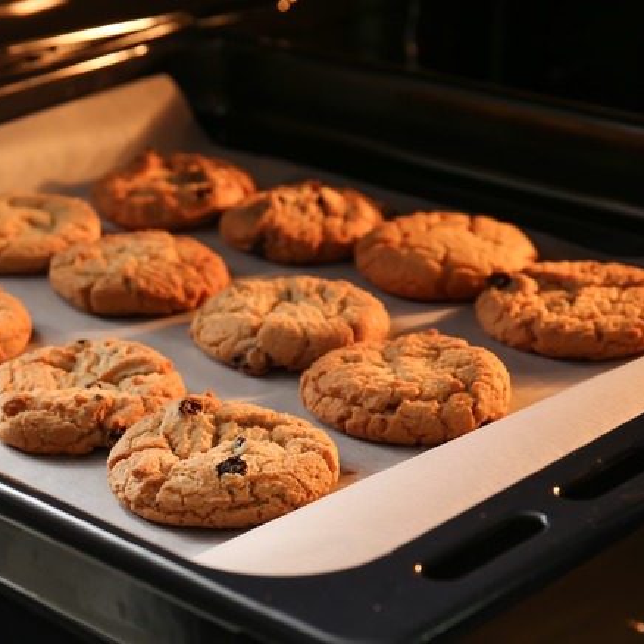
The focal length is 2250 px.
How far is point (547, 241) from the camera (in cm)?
103.4
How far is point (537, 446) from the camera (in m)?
0.757
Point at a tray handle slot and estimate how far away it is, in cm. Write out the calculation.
Position in the image: (483, 547)
Endpoints: (419, 575), (546, 518)
Size in pixels = √((546 - 419)² + (575 - 518)²) = 139 px
Actual size ≈ 4.3 cm
Distance from the camera = focal length · actual size / size in pixels = 2250 · 4.3 / 139 = 69.6 cm
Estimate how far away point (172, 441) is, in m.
0.821
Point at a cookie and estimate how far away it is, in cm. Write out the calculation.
Position in the image: (219, 465)
Endpoints: (108, 465), (337, 462)
Size in pixels = √((337 - 108)² + (465 - 462)²) = 229 px
Actual size ≈ 8.1 cm
Distance from the camera = focal length · actual size / size in pixels = 2250 · 8.1 / 229 = 79.6 cm
